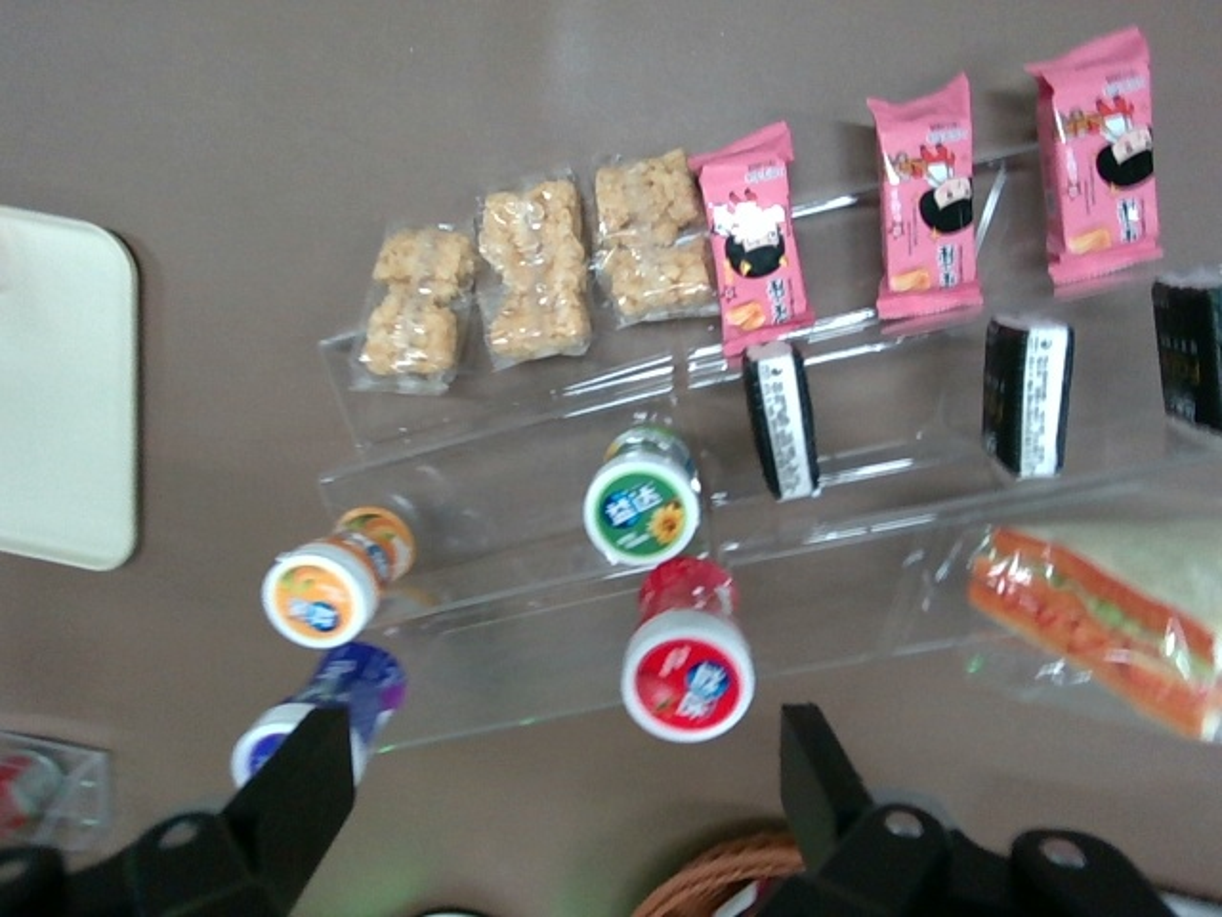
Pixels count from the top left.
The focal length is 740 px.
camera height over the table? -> The camera is at 504 mm.
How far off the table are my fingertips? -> The tips are 368 mm up.
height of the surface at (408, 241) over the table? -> Its height is 19 mm.
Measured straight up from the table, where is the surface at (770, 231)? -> Its height is 63 mm.
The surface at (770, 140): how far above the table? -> Its height is 50 mm.
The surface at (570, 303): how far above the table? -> Its height is 51 mm.
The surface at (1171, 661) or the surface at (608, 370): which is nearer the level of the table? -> It's the surface at (608, 370).
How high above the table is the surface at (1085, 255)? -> It's 59 mm up.
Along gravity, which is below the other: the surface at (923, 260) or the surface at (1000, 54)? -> The surface at (1000, 54) is lower.
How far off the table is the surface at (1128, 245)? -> It's 58 mm up.
